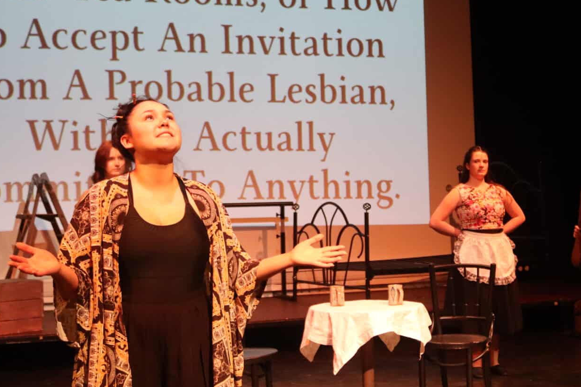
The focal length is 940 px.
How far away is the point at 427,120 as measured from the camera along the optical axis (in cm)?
836

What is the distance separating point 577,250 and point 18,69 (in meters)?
4.49

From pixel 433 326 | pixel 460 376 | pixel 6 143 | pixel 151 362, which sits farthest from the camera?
pixel 6 143

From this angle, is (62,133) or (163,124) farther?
(62,133)

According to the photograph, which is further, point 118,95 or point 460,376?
point 118,95

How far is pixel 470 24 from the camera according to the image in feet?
28.5

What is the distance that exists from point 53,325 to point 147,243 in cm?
454

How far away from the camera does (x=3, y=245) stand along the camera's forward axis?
299 inches

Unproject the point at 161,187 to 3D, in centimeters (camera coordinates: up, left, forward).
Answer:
(2, 34, 249)

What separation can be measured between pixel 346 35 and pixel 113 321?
19.4 ft

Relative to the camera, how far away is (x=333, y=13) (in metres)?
8.00

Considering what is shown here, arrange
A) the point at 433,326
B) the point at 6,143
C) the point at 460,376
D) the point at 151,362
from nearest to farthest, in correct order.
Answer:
the point at 151,362, the point at 433,326, the point at 460,376, the point at 6,143

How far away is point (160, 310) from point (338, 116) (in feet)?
18.6

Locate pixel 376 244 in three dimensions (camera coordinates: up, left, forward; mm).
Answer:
(-451, -755, 8206)

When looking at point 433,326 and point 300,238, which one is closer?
point 433,326

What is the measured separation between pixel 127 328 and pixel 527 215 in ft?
22.9

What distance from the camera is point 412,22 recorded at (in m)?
8.22

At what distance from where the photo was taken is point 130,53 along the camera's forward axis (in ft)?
25.0

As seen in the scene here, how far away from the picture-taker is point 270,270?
2594mm

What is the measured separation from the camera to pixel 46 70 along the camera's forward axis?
7466mm

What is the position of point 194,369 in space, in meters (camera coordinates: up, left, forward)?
(-0.45, 0.24, 2.43)

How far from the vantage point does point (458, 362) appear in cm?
579

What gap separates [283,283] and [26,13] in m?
2.97
